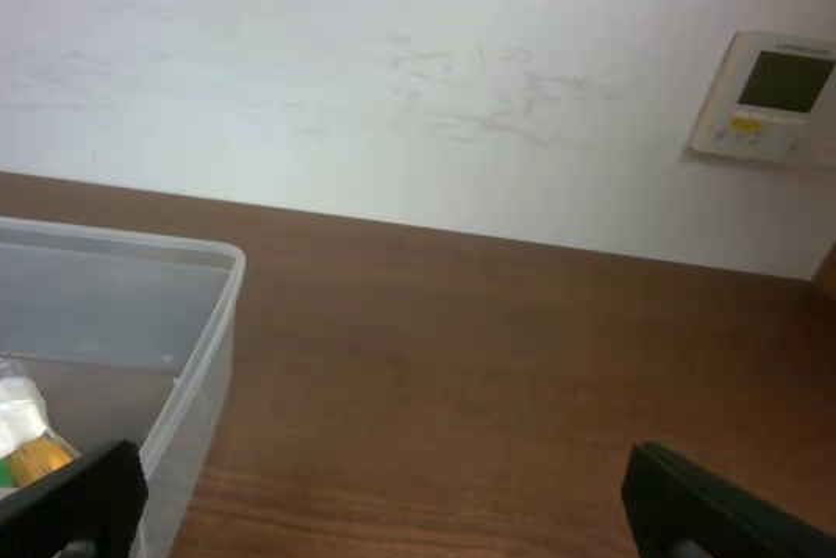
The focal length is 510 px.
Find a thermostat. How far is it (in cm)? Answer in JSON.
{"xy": [777, 103], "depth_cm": 52.9}
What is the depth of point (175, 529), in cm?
25.3
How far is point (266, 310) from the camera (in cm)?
43.7
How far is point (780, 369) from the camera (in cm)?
45.9
